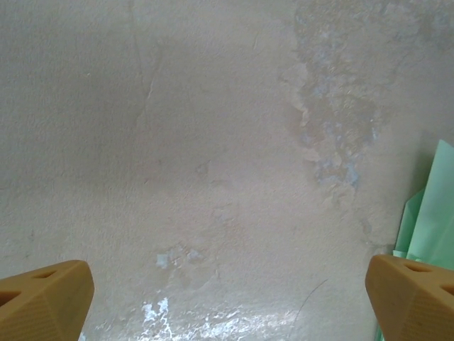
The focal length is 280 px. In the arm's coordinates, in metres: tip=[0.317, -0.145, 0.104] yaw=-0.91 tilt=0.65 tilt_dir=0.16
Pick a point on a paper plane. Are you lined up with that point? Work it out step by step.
Paper plane: at (434, 213)
Going straight down, the gripper lands at: (178, 236)
Error right in the image ≈ 0.231 m
Error up in the image ≈ 0.012 m
Image right, in the arm's axes = (cos(yaw), sin(yaw)) = (cos(-0.91), sin(-0.91)) = (0.614, -0.790)
Image up, in the arm's axes = (-sin(yaw), cos(yaw)) = (0.790, 0.614)
Move = error right * image right + error up * image up = 0.231 * (0.614, -0.790) + 0.012 * (0.790, 0.614) = (0.151, -0.175) m
Target = tip + move = (0.317, -0.145) + (0.151, -0.175) = (0.468, -0.320) m
Length of the move = sqrt(0.151^2 + (-0.175)^2) = 0.231 m
Lined up (within 0.02 m)? 0.231 >= 0.02, so no
